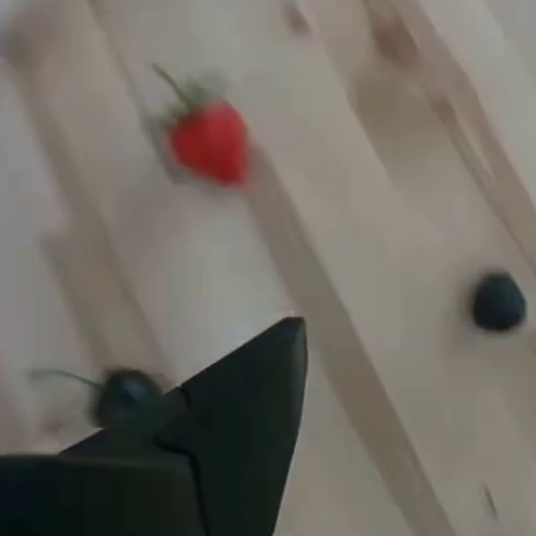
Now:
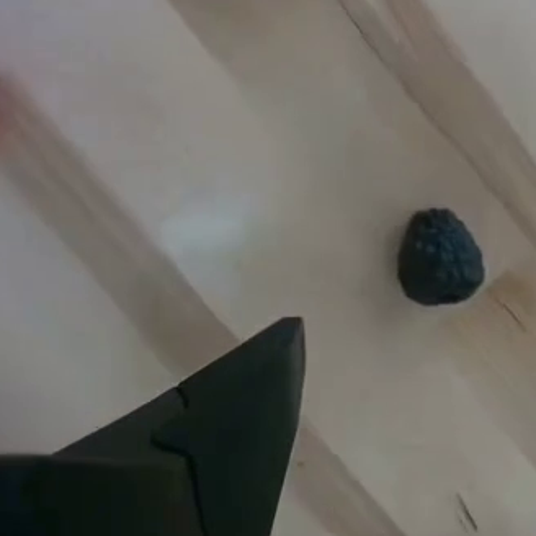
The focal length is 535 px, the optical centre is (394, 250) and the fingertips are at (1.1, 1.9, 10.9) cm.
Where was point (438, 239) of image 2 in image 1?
[496, 283]
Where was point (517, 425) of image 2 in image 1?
out of view
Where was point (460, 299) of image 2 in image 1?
[508, 331]
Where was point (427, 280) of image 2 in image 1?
[488, 310]
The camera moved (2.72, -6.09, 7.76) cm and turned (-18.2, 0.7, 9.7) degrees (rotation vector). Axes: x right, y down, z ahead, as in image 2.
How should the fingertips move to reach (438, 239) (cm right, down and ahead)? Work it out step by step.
Same point in image 1: (496, 283)
Lens distortion: small
Corrected for the turn = (496, 283) rotated by (18.2, -0.7, -9.7) degrees = (482, 93)
Disparity in y = 93 − 239 = -146 px
Pixels from centre = 93 − 250 = -157 px
Depth = (focal length × move down − pixels from centre × move ahead) / disparity = (535 × (-6.09) − (-157) × 7.76) / (-146) = (-3258.15 − (-1218.32)) / (-146) = -2039.83 / (-146) = 14.0 cm
Right of the camera = (x − centre x) × depth / focal length = (438 − 394) × 14.0 / 535 = 1.2 cm
Down from the camera = (y − centre y) × depth / focal length = (239 − 250) × 14.0 / 535 = -0.3 cm
Offset = (right, down, depth) − fingertips = (1.2, -0.3, 14.0) − (1.1, 1.9, 10.9) = (0.1, -2.2, 3.1) cm
Between the fingers? no
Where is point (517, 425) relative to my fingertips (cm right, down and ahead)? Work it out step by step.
Same point in image 1: out of view, so can't triangulate
Estimated depth ≈ 17.1 cm
Right of the camera = (x − centre x) × depth / focal length = (517 − 394) × 17.1 / 535 = 3.9 cm
Down from the camera = (y − centre y) × depth / focal length = (425 − 250) × 17.1 / 535 = 5.6 cm
Offset = (right, down, depth) − fingertips = (3.9, 5.6, 17.1) − (1.1, 1.9, 10.9) = (2.8, 3.7, 6.2) cm
Between the fingers? no
